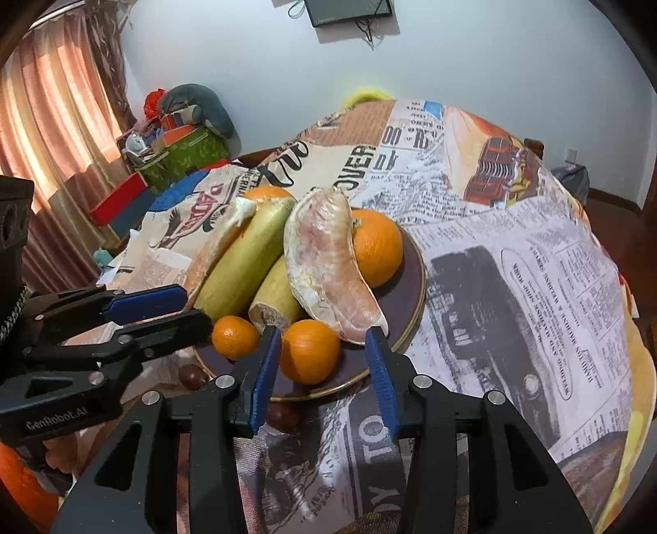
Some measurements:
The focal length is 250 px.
[request] Can you tell how far point <343, 415> is from the camera, in metres? Roughly is fine. Answer in JSON.
[reply] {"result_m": 0.13}
[request] depth from camera for point <357, 224>
Give it in metres. Roughly is fine. Answer in JSON.
[reply] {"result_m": 0.17}
[request] From where this photo was taken, how far away is point <505, 228>, in metres? Roughly is fine. Answer in JSON.
[reply] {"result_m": 0.20}
[request] Tell me the distance between the camera and point <329, 165>. Give it in metres. Roughly is fine. Answer in JSON.
[reply] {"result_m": 0.41}
[request] How far away from the viewer does point <360, 66> sit, in metres? Roughly is fine. Answer in JSON.
[reply] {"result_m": 0.96}
[request] Which of these is closer to the viewer: point <376, 207> or point <504, 281>? Answer in JSON.
[reply] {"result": "point <504, 281>"}
[request] What is the true 3D distance from point <329, 165> to point <504, 281>, in metres? Roughly is fine. Answer in JSON.
[reply] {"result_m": 0.33}
